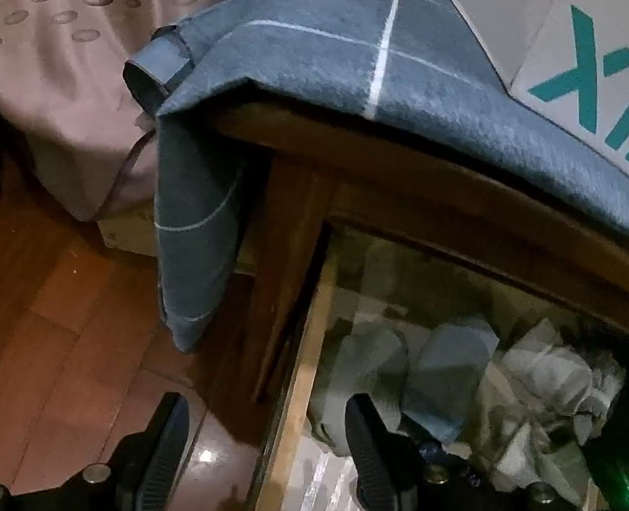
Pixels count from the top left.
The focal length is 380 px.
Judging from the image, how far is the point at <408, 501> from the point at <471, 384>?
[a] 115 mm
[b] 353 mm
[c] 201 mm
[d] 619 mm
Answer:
[c]
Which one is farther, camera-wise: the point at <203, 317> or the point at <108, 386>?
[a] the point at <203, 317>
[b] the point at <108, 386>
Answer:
[b]
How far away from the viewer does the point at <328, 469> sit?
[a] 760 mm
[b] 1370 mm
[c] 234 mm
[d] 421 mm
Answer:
[c]
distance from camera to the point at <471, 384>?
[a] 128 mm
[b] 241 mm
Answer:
[b]
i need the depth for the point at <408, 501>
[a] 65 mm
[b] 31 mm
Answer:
[a]
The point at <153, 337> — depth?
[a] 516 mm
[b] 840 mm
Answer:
[a]
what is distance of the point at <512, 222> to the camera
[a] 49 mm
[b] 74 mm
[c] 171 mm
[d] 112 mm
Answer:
[d]
